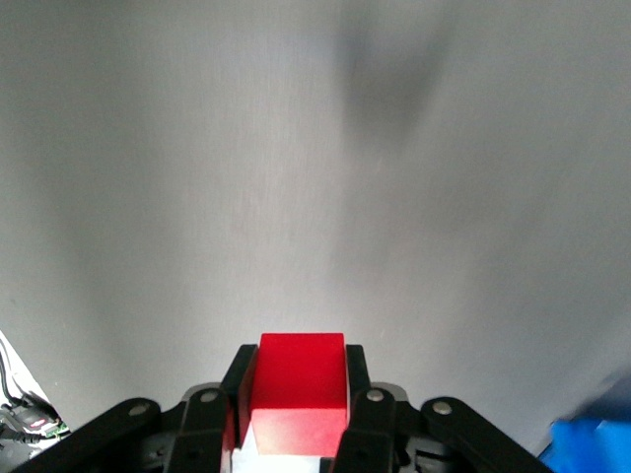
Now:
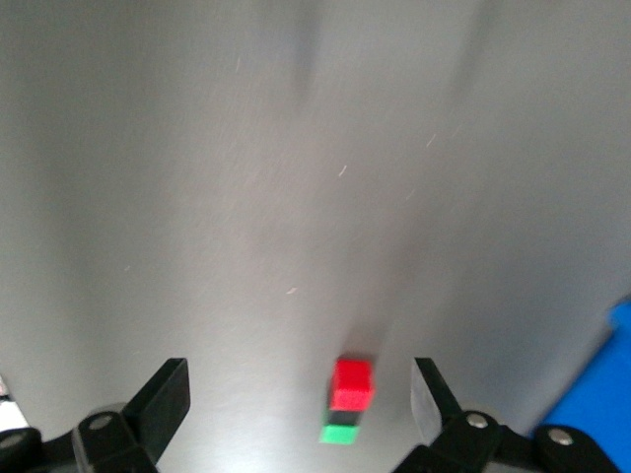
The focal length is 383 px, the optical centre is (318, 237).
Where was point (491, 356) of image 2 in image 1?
hidden
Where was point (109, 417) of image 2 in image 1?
on the gripper
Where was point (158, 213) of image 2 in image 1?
[187, 367]
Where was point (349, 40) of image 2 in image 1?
[311, 287]
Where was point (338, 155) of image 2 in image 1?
hidden
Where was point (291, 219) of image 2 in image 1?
hidden
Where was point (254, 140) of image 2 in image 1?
[251, 333]
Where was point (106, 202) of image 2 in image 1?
[151, 361]
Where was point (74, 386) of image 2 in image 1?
hidden
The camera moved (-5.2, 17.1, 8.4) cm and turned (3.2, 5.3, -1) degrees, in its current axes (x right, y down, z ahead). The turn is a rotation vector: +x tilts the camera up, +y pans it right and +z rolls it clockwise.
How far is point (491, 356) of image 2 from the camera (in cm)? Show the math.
In image 1: hidden, so can't triangulate
Depth by eye ≈ 39.0 cm
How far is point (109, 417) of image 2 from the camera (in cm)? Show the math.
In image 1: it moves with the camera, so can't triangulate
Depth by eye ≈ 10.9 cm
